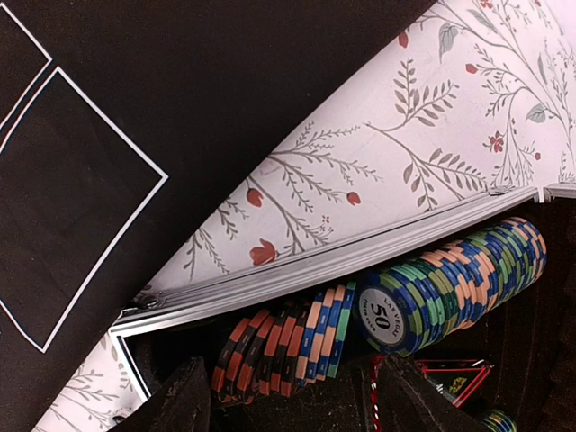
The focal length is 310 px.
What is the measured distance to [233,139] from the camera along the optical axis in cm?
10.6

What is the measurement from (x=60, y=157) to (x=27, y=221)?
1.20 inches

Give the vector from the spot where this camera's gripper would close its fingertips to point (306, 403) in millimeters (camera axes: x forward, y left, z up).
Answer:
(39, -7, -41)

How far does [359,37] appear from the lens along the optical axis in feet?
0.372

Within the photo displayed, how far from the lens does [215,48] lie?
4.10 inches

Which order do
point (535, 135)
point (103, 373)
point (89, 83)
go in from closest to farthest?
point (89, 83) → point (103, 373) → point (535, 135)

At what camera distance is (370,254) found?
0.351 ft

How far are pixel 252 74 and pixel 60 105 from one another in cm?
7.9

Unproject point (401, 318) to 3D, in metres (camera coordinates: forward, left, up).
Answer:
(0.106, -0.042, -0.039)

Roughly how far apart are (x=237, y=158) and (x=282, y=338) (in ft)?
0.212

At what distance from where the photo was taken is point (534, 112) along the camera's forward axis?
163 mm

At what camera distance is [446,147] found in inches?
5.75

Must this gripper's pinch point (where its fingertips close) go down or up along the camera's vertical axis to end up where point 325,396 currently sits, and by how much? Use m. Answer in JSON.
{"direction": "down", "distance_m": 0.037}

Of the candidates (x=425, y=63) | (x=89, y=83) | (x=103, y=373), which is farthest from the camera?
(x=425, y=63)

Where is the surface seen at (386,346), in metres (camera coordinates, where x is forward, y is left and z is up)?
(0.115, -0.040, -0.055)

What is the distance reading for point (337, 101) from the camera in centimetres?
13.1

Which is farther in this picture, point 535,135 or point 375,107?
point 535,135

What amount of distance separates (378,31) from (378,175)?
0.067m

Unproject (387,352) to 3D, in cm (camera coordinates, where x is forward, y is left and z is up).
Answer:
(11.6, -4.1, -5.8)

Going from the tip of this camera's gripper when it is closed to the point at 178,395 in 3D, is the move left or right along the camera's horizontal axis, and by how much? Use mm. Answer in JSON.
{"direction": "left", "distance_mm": 31}

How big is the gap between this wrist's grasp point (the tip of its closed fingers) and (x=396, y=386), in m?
0.034

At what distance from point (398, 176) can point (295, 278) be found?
74 mm

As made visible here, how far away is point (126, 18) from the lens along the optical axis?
0.319ft

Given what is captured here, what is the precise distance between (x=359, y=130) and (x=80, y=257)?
0.129 metres

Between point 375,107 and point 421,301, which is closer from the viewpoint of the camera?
point 421,301

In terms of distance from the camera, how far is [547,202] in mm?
121

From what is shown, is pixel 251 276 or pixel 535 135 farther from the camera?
pixel 535 135
